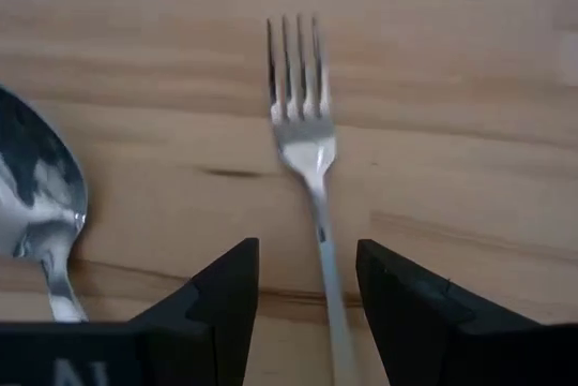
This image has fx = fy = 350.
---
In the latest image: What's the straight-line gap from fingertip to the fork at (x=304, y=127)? 4.8 cm.
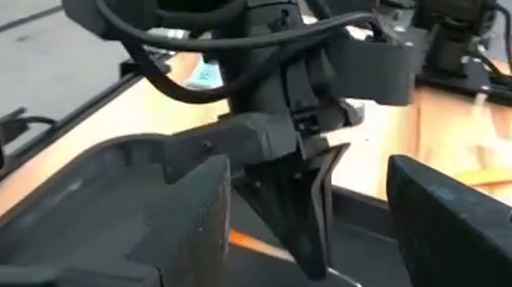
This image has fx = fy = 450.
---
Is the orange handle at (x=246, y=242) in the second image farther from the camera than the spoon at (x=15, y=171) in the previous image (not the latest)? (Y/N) Y.
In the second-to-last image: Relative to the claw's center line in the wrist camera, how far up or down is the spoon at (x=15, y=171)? Up: 2.5 cm.
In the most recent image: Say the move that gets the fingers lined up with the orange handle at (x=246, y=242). Left: 3.0 cm / down: 17.1 cm.
